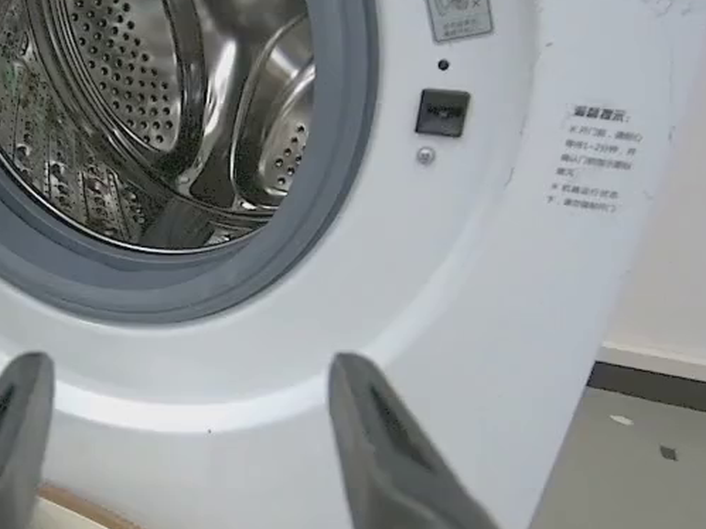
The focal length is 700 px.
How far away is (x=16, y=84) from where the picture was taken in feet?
2.084

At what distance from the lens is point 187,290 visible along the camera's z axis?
442 mm

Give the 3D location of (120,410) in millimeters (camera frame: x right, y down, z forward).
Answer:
(-170, 109, 493)

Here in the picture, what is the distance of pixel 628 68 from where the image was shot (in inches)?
12.98

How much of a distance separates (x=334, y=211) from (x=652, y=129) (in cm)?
15.1

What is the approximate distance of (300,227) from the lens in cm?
40.7

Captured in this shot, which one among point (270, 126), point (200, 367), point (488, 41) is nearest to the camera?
point (488, 41)

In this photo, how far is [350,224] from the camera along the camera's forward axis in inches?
15.94

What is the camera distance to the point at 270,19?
74.0 cm

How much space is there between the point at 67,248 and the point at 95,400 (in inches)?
4.69

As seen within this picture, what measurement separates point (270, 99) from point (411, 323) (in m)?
0.430

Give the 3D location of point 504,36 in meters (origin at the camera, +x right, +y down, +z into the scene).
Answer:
(0.065, -0.101, 0.348)

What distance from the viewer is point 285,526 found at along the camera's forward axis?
49.9 cm

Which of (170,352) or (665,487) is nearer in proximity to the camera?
(170,352)

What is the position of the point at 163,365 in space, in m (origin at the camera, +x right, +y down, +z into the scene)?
(-0.132, 0.071, 0.476)

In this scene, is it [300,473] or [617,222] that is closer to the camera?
[617,222]

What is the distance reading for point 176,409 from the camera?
48.6 cm

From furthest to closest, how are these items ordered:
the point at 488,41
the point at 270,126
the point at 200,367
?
the point at 270,126
the point at 200,367
the point at 488,41

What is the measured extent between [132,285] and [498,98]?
0.258 metres

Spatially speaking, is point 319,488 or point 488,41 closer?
point 488,41

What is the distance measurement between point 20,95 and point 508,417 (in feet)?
1.716

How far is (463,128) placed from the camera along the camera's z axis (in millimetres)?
370

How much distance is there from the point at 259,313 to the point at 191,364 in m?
0.070
